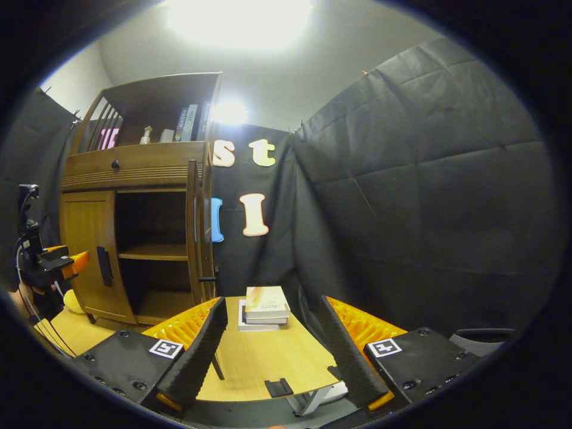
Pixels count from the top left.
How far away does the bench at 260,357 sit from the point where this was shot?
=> The bench at 260,357 is at a depth of 45.7 centimeters.
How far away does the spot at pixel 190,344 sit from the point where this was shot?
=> The spot at pixel 190,344 is at a depth of 6.8 centimeters.
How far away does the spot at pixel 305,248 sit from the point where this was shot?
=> The spot at pixel 305,248 is at a depth of 115.3 centimeters.
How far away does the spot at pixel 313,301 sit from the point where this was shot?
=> The spot at pixel 313,301 is at a depth of 104.7 centimeters.
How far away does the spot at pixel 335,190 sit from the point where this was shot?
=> The spot at pixel 335,190 is at a depth of 91.8 centimeters.
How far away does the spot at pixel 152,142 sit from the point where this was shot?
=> The spot at pixel 152,142 is at a depth of 68.2 centimeters.
